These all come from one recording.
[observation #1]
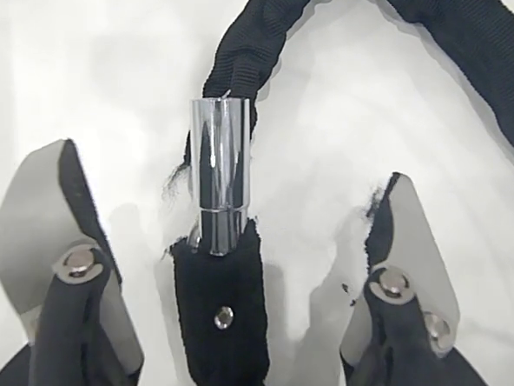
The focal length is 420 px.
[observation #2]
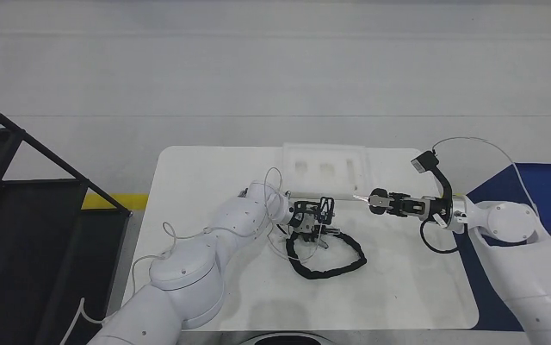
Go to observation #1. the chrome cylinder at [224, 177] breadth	19 mm
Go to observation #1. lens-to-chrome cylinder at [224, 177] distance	131 mm
